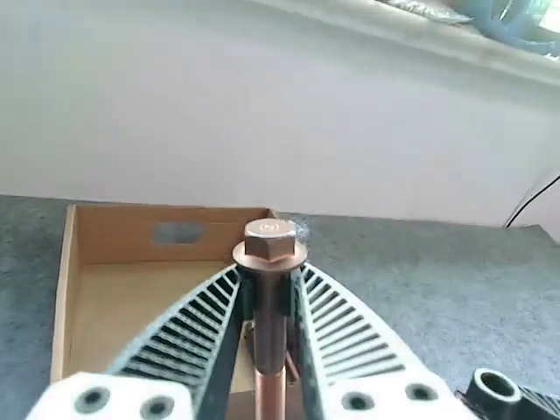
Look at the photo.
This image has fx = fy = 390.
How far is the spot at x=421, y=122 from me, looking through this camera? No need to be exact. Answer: 20in.
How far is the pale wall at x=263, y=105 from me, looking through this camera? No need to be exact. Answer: 17in.
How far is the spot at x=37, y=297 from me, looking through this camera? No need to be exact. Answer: 13in.
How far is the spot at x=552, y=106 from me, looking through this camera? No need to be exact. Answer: 22in.
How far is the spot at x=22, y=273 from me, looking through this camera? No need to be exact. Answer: 14in.
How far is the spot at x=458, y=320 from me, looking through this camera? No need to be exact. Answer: 17in.
